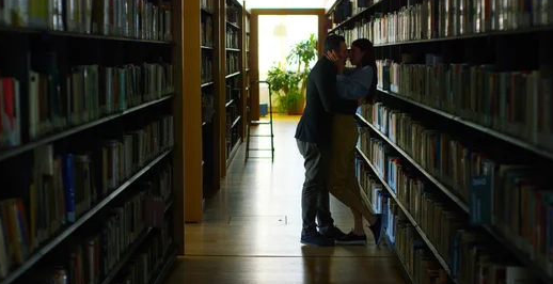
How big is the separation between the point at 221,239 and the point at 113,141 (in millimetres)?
2514

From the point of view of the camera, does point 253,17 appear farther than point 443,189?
Yes

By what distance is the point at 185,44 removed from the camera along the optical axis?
6747 mm

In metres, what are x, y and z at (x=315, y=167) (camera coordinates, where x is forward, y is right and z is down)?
(5.96, 0.29, 0.19)

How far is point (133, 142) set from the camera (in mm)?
4418

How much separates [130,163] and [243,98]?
935 cm

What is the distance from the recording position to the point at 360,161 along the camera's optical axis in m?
8.19

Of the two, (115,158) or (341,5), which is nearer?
(115,158)

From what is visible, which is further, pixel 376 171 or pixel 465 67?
pixel 376 171

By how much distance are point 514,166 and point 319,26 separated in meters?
13.7

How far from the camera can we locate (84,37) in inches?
143

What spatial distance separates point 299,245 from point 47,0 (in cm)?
376

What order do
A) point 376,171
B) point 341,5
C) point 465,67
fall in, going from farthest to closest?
point 341,5, point 376,171, point 465,67

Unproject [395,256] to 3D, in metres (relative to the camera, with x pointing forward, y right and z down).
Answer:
(5.70, 0.85, 0.82)

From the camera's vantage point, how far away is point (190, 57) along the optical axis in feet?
22.0

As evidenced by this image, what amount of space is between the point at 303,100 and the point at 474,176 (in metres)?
15.0

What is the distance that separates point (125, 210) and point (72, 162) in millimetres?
1101

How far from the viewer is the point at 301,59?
58.1ft

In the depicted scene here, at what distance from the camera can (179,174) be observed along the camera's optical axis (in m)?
5.63

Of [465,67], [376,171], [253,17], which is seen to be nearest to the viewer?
[465,67]

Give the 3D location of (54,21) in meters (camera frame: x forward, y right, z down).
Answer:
(2.90, -0.81, -0.44)

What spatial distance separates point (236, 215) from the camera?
23.9 feet

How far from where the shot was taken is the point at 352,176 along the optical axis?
612 centimetres
